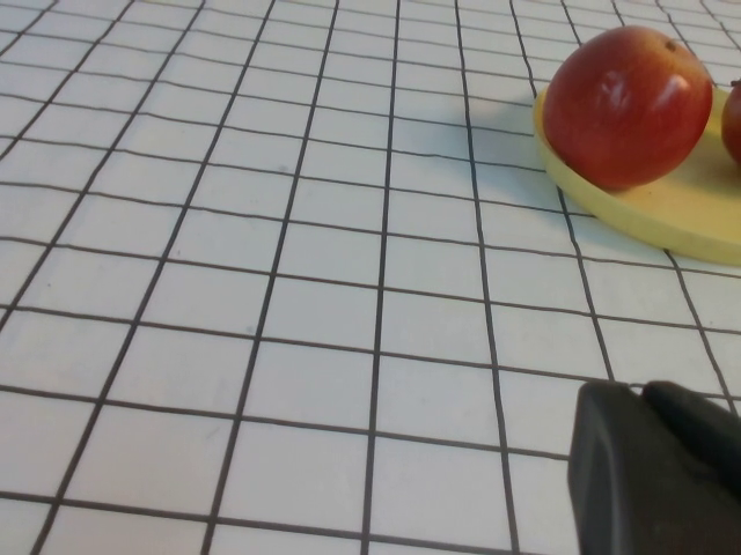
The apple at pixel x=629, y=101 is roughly 3 in across.
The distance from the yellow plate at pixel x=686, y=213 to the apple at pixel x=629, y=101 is 3 in.
